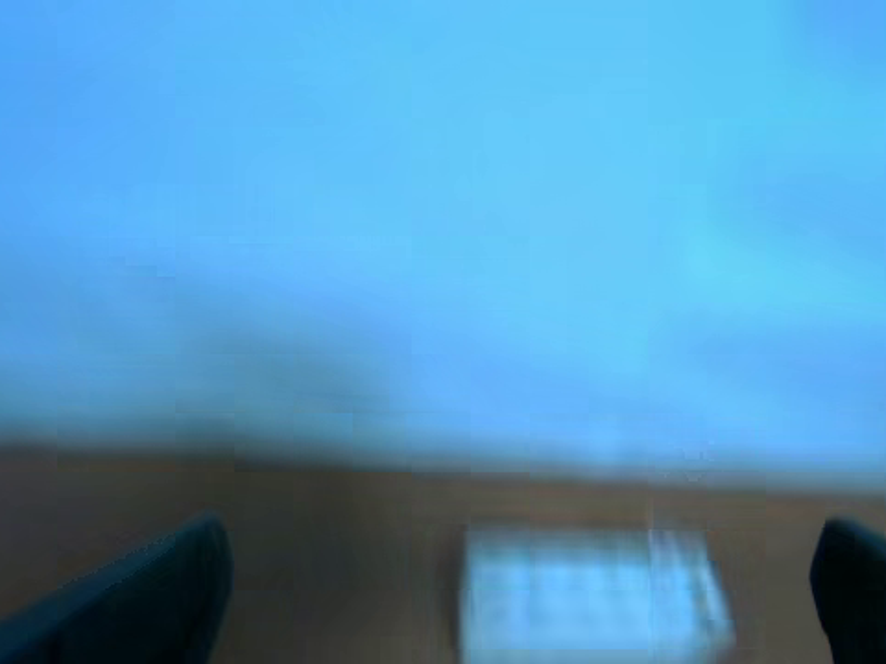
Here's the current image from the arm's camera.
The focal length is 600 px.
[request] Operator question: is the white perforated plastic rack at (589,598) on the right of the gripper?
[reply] yes
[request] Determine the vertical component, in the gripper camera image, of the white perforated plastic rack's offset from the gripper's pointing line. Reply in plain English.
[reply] In tool coordinates, the vertical delta from the gripper's pointing axis to the white perforated plastic rack is 275 millimetres down.
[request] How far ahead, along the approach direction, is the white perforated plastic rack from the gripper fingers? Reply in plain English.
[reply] Measured along the approach axis, the fingertips are short of the white perforated plastic rack by 219 millimetres.
